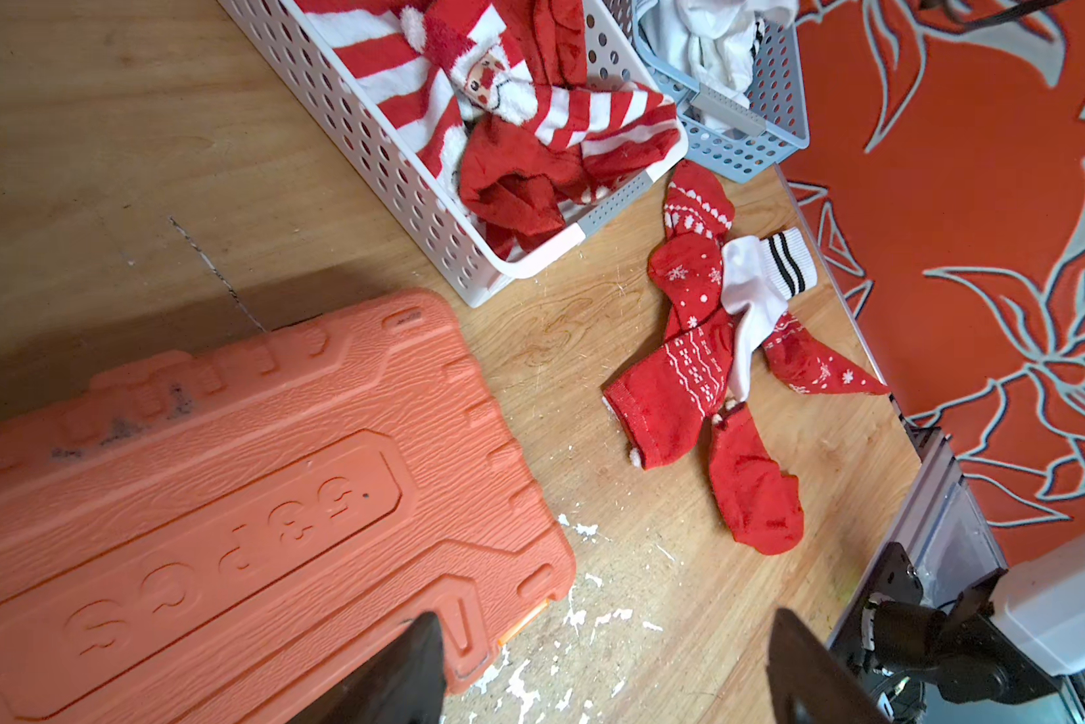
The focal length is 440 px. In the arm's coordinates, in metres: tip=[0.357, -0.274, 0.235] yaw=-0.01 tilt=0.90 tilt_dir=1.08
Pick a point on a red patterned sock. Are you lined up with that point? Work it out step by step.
Red patterned sock: at (756, 491)
Spot straight below the gripper: (449, 572)
Gap right in the image: about 0.276 m
Gap up in the image: about 0.049 m
Image right, in the arm's axes = (cos(yaw), sin(yaw)) = (cos(-0.01), sin(-0.01)) = (1.000, -0.010)
Image up, in the arm's axes = (-sin(yaw), cos(yaw)) = (0.010, 1.000)
Move = gap right * image right + gap up * image up = 0.276 * (1.000, -0.010) + 0.049 * (0.010, 1.000) = (0.276, 0.046) m
New position = tip + move = (0.357, -0.274) + (0.276, 0.046) = (0.633, -0.228) m
Distance to move = sqrt(0.276^2 + 0.046^2) = 0.280 m
Lined up (within 0.02 m)? 0.280 >= 0.02, so no
